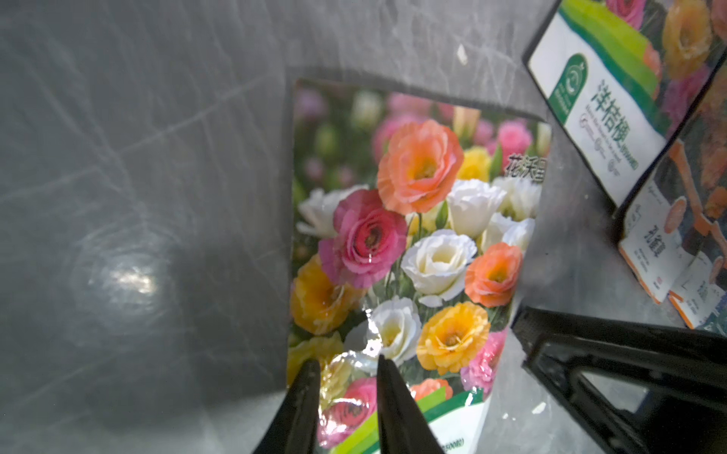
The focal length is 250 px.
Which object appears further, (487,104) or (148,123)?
(487,104)

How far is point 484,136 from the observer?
0.314 ft

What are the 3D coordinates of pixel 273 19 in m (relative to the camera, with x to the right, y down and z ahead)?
(-0.020, -0.050, 0.065)

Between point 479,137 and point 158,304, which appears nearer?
point 158,304

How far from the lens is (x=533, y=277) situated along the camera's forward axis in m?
0.129

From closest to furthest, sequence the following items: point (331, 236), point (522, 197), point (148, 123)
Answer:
point (148, 123) < point (331, 236) < point (522, 197)

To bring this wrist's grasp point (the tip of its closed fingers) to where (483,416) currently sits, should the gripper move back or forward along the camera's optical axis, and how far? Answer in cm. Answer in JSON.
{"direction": "forward", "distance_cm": 4.7}

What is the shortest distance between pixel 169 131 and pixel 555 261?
17.1 cm

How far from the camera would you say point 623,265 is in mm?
159

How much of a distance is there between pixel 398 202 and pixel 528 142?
6.3cm

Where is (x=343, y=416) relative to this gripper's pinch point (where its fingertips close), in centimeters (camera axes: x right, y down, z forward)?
(-0.3, 1.9, 0.5)

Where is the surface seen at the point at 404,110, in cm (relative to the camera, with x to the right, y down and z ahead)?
(1.7, -3.6, 8.3)

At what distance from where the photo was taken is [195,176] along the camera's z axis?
2.64 inches

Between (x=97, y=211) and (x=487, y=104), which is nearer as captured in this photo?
(x=97, y=211)

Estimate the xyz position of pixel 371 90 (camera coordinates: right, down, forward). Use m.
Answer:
(0.006, -0.040, 0.078)

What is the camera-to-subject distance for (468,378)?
127mm

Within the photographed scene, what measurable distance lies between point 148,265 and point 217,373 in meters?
0.038

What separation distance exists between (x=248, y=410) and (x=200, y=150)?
81mm

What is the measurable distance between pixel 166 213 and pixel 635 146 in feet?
0.682

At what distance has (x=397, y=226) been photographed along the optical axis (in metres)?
0.092

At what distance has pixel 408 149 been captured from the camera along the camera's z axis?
87 mm

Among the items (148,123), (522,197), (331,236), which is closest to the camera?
(148,123)

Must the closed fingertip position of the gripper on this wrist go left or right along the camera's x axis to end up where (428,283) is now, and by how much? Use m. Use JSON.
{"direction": "right", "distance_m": 0.031}

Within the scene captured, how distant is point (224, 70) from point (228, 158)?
2.0 centimetres

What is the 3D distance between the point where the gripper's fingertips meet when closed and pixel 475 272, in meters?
0.064

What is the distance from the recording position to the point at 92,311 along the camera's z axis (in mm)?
66

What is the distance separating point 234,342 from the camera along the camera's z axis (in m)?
0.081
